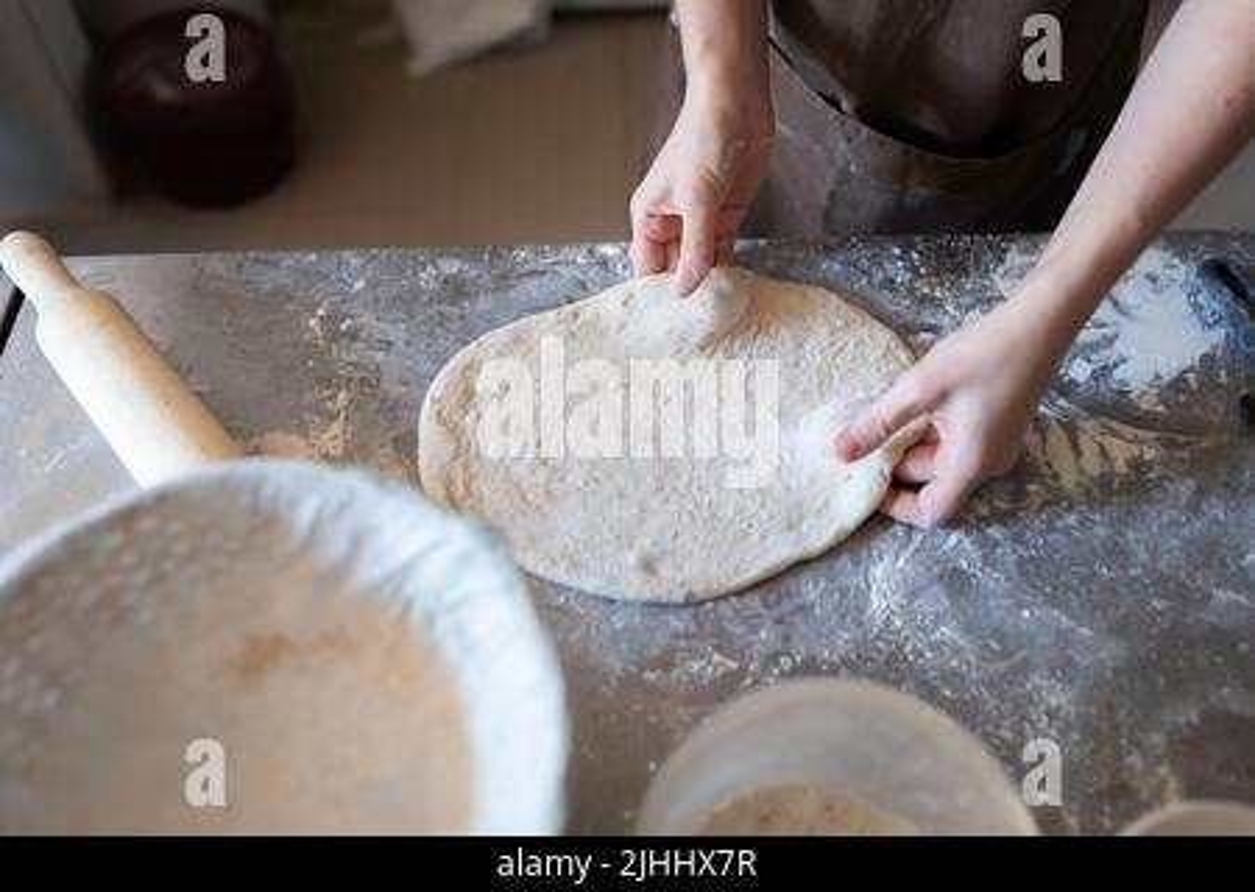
Measure the width of the dark jar in background from the image. Measure in centimetres. 23.7 centimetres
How far from the camera would you say the plastic container at pixel (838,759) is? Measure in centimetres. 100.3 centimetres
Looking at this photo, what's the depth of the dough at pixel (659,452)? Measure in centimetres. 117.1 centimetres
Need the dough at pixel (659,452)'s length. Measure in centimetres. 32.3 centimetres
In this picture, how far from the camera is the dark jar in background? Measure in centimetres. 192.1 centimetres
